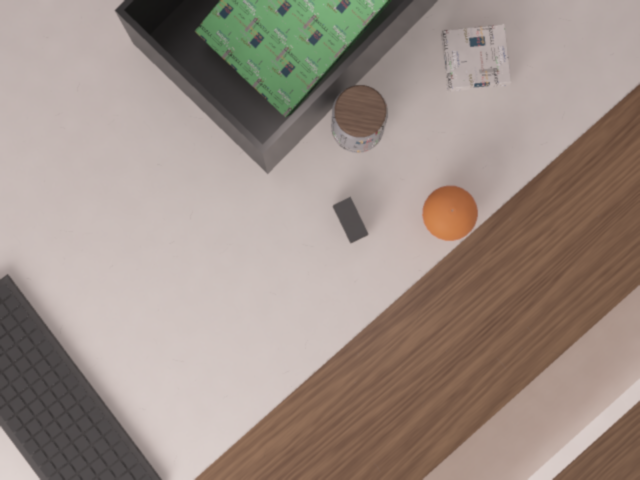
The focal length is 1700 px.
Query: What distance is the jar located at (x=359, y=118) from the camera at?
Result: 2.19 meters.
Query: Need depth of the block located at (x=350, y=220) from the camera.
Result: 2.30 meters.
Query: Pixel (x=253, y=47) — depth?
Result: 2.25 meters.
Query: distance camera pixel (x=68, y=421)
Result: 2.29 meters.
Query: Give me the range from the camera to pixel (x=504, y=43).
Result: 2.32 meters.
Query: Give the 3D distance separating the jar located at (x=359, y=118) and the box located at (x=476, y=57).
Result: 0.23 meters.
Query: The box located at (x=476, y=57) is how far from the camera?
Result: 2.32 meters.
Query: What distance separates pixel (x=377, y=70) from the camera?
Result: 2.35 meters.
